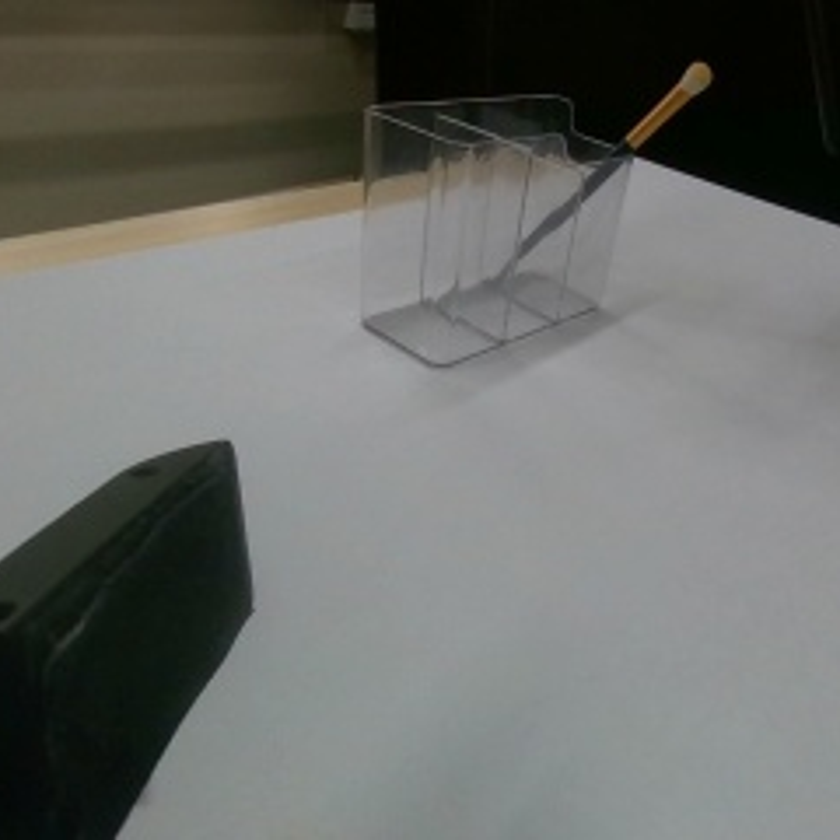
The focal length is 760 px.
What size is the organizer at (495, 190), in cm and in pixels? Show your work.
True size ~ 12.4 cm
Edge pixels: (495, 99), (495, 348)
Size in pixels = 348 - 99 = 249 px
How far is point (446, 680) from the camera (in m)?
0.21
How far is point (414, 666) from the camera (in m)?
0.21
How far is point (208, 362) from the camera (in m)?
0.32
